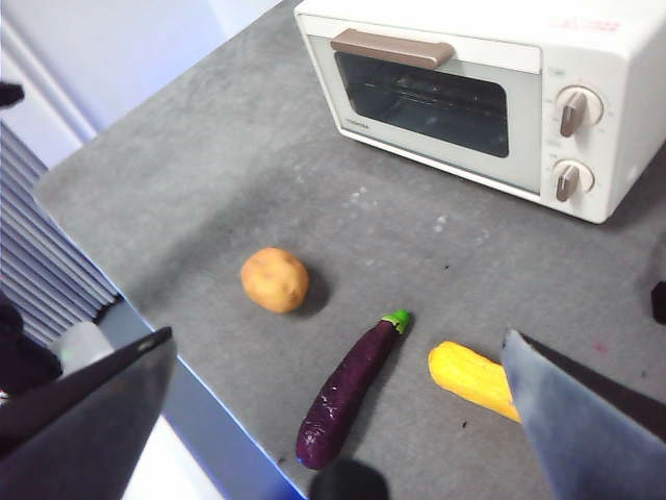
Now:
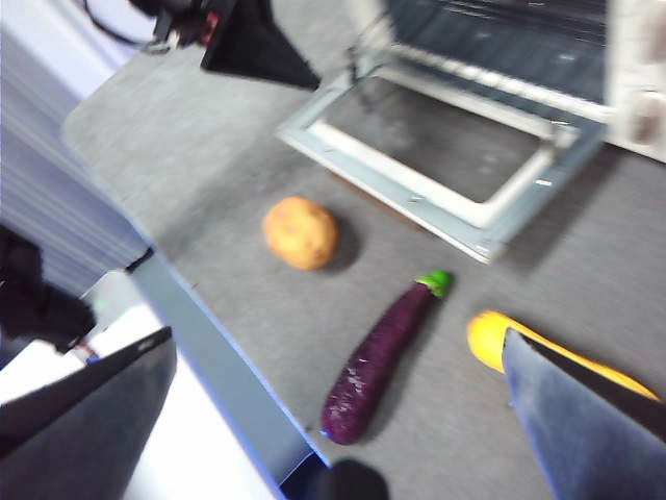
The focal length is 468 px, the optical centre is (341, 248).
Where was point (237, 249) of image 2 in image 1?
[212, 297]
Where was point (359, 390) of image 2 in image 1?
[332, 415]
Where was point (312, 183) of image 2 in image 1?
[285, 238]
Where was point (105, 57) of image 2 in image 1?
[77, 132]
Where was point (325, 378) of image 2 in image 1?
[297, 412]
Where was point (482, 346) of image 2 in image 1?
[441, 371]
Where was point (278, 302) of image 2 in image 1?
[252, 344]
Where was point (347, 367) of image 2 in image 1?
[321, 395]
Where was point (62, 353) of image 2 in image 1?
hidden
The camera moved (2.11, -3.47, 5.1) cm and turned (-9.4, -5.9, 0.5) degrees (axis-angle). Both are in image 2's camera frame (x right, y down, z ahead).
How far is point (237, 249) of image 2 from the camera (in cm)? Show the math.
In image 1: (212, 297)
Lens distortion: small
Corrected for the turn = (212, 297) rotated by (9.4, 5.9, -0.5) degrees = (263, 221)
Parallax in y = 221 - 249 = -28 px
Pixels from centre = 221 - 248 = -27 px
Depth = (focal length * move down - pixels from centre * move ahead) / parallax = (468 * (-3.47) - (-27) * 5.1) / (-28) = (-1623.96 - (-137.7)) / (-28) = -1486.26 / (-28) = 53.1 cm
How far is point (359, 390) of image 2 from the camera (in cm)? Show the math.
In image 1: (332, 415)
Lens distortion: small
Corrected for the turn = (332, 415) rotated by (9.4, 5.9, -0.5) degrees = (381, 333)
Parallax in y = 333 - 390 = -57 px
Pixels from centre = 333 - 248 = 85 px
Depth = (focal length * move down - pixels from centre * move ahead) / parallax = (468 * (-3.47) - 85 * 5.1) / (-57) = (-1623.96 - 433.5) / (-57) = -2057.46 / (-57) = 36.1 cm
